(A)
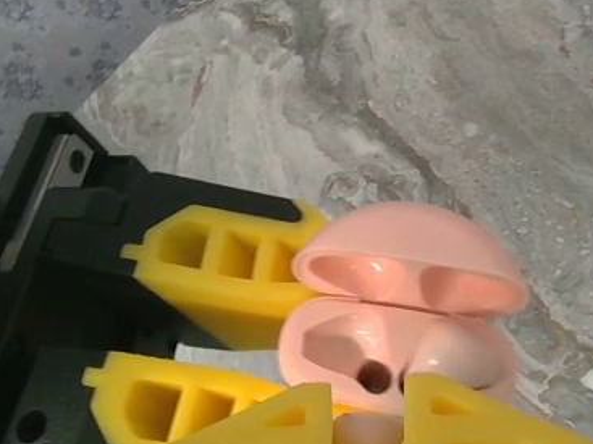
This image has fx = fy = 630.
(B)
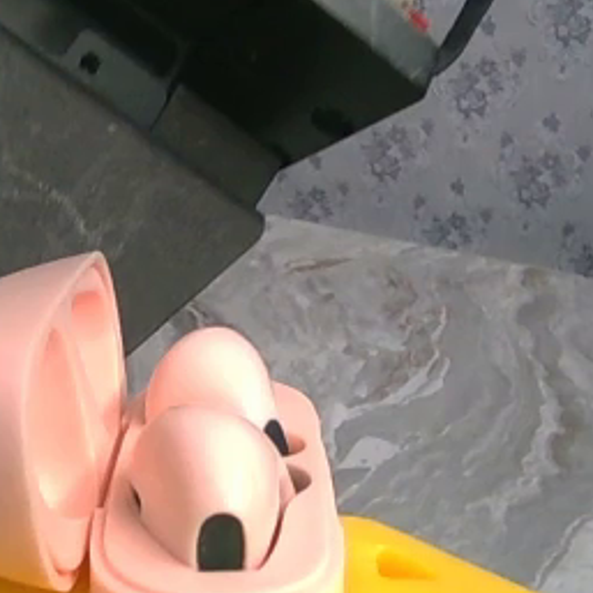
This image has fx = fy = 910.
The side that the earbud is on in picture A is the right.
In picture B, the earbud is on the left.
